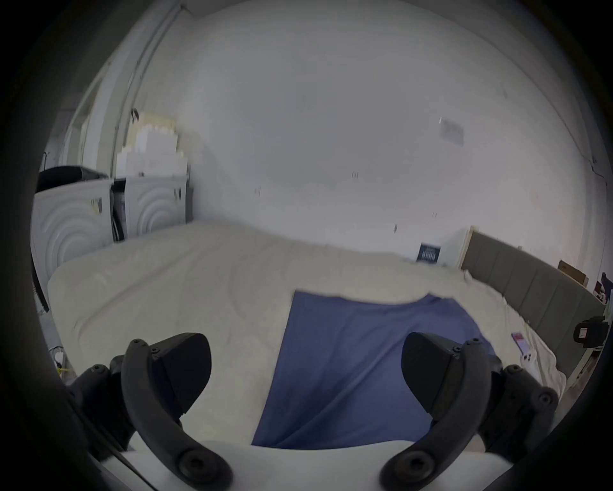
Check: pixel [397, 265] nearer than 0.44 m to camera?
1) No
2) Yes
1
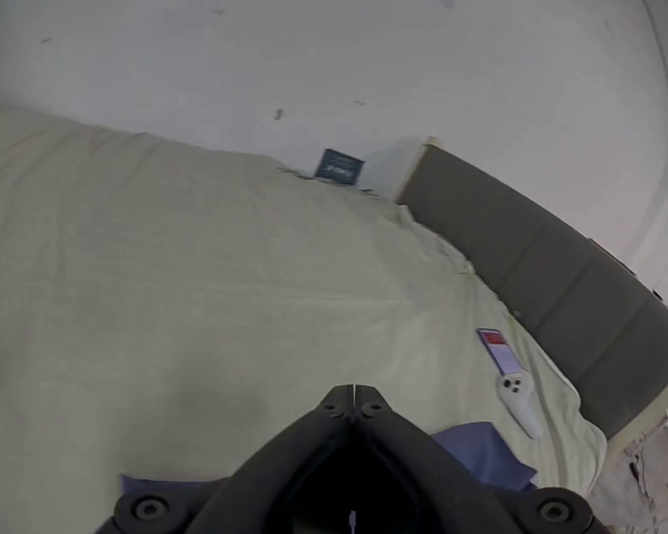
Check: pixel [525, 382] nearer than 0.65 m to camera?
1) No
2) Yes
2
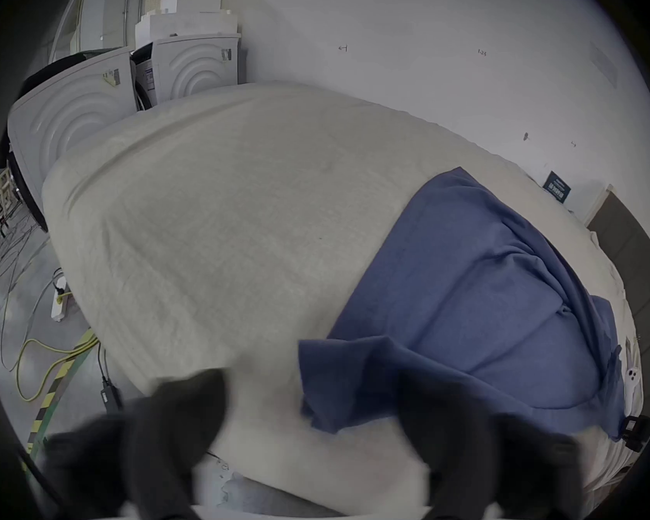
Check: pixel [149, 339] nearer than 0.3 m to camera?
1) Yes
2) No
1
